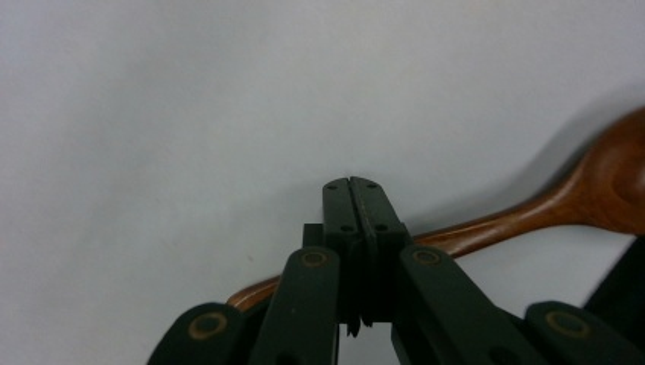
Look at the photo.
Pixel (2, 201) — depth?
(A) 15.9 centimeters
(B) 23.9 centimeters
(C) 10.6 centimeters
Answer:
(C) 10.6 centimeters
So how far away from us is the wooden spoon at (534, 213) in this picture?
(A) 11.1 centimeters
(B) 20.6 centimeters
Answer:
(A) 11.1 centimeters
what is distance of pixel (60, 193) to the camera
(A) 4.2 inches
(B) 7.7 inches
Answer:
(A) 4.2 inches
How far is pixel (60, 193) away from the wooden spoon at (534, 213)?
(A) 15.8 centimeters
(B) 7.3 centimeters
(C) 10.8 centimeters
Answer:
(A) 15.8 centimeters
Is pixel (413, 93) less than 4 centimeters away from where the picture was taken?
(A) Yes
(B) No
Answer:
(B) No
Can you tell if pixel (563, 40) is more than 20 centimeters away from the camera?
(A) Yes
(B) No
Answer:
(B) No
